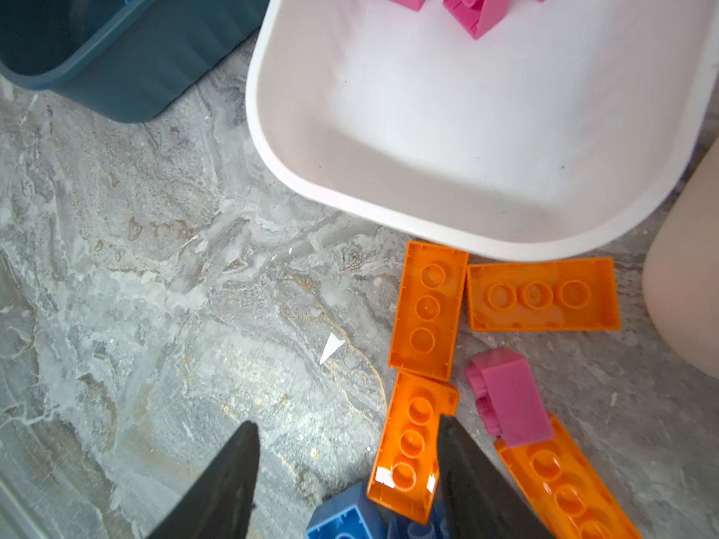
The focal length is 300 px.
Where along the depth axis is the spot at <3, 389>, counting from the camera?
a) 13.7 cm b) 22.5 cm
b)
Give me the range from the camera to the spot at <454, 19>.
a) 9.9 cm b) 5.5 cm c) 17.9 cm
c)
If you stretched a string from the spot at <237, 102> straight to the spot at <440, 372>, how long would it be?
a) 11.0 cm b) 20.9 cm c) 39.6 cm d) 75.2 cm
b)
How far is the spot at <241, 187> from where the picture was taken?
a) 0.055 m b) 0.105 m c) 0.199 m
c)
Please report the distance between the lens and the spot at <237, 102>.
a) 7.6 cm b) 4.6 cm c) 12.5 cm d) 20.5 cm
d)
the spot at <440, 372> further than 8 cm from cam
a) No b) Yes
b)
